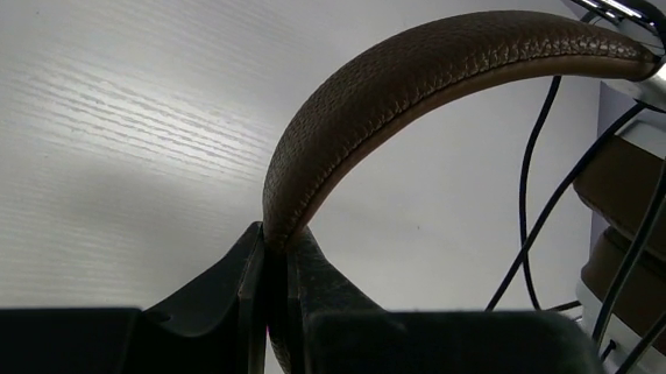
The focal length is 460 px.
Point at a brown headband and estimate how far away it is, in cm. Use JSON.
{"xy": [441, 61], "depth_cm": 10.2}
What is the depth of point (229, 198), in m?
0.30
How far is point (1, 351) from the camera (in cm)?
3.3
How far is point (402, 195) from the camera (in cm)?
40.1
